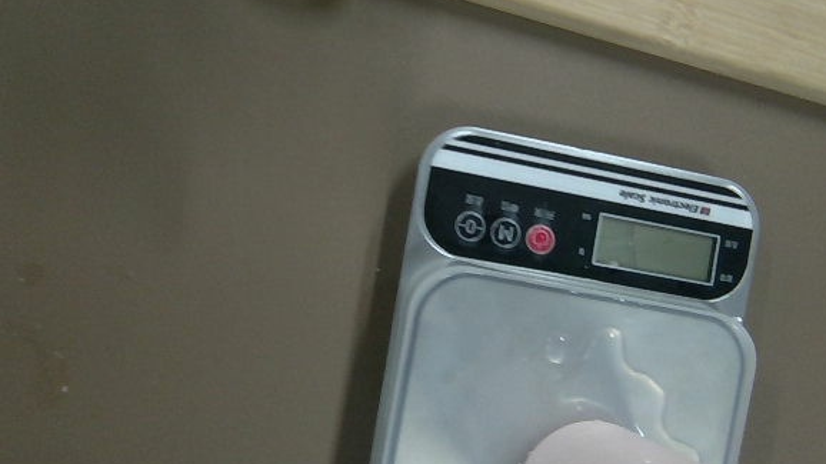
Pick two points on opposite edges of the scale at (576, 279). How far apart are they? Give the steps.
Real span ~ 14.6 cm
Edge pixels: (391, 341), (748, 399)
Apparent span = sqrt((748 - 391)**2 + (399 - 341)**2) = 362 px
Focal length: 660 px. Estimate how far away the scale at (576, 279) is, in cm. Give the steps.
Depth = focal length * real span / apparent span = 660 * 14.6 / 362 = 26.6 cm
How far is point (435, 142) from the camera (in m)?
0.258
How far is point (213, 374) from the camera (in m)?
0.268
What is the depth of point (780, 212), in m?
0.307
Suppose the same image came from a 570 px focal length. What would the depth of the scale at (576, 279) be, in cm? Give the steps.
Depth = focal length * real span / apparent span = 570 * 14.6 / 362 = 23.0 cm
